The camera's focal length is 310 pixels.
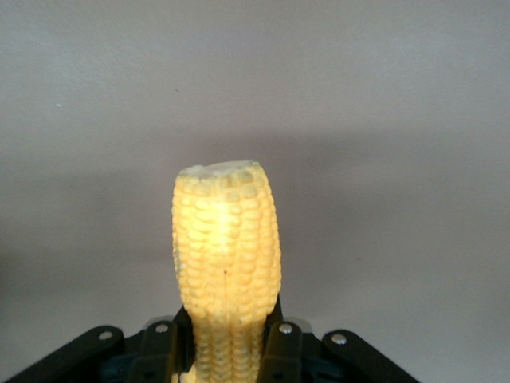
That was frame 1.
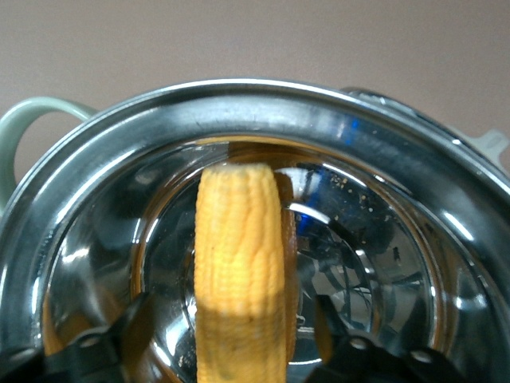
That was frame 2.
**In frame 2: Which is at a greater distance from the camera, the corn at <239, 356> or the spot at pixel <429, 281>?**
The spot at pixel <429, 281>.

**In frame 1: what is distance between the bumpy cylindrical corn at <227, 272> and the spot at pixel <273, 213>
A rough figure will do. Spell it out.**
Three centimetres.

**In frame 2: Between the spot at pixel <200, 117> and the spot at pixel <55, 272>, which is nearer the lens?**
The spot at pixel <200, 117>.

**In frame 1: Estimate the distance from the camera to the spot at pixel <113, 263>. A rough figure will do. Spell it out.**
Twenty-six centimetres.

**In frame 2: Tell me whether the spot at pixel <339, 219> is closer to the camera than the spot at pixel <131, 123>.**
No.

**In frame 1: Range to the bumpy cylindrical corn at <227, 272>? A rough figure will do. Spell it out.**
Twelve centimetres.

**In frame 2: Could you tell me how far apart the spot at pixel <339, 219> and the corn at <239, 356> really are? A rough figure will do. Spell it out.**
Ten centimetres.

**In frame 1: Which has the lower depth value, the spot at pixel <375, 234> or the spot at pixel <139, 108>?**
The spot at pixel <139, 108>.

